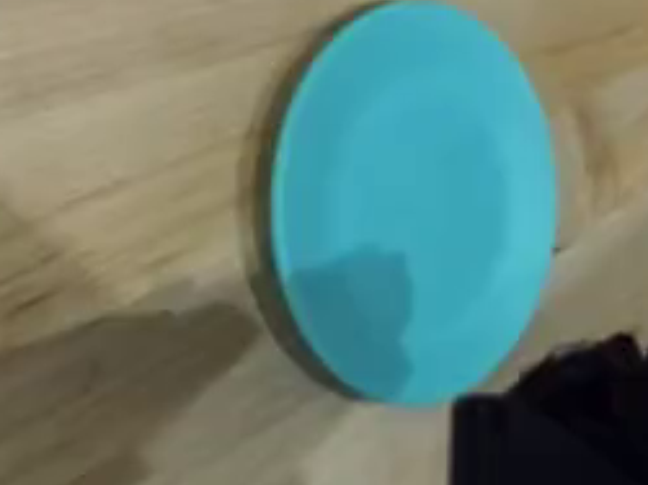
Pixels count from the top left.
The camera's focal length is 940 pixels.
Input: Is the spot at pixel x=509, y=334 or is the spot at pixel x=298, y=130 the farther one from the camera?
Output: The spot at pixel x=509, y=334.
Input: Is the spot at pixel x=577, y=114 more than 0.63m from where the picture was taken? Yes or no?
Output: No.
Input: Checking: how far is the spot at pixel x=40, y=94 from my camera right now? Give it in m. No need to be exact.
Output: 0.20m.
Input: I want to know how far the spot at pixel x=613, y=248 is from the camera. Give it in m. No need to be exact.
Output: 0.35m.
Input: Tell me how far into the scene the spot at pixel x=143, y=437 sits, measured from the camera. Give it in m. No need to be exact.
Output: 0.22m.
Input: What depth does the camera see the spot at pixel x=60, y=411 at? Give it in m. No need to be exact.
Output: 0.21m.
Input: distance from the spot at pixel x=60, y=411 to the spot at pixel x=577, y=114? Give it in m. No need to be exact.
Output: 0.20m.
